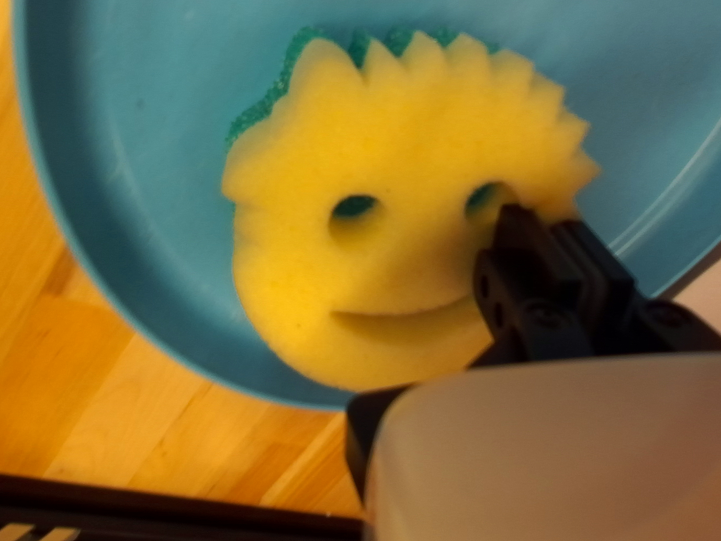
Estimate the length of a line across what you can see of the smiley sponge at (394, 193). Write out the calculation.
True size ≈ 9.5 cm
Opposite edges: (281, 359), (491, 53)
Apparent size = √((491 - 281)² + (359 - 53)²) = 371 px
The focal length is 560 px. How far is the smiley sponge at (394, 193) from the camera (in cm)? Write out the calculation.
Distance = focal length · true size / apparent size = 560 · 9.5 / 371 = 14.3 cm
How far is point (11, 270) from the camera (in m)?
0.171
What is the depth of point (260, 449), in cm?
26.0
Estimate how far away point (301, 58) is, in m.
0.125
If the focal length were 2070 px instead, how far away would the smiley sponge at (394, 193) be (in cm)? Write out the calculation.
Distance = focal length · true size / apparent size = 2070 · 9.5 / 371 = 53.0 cm
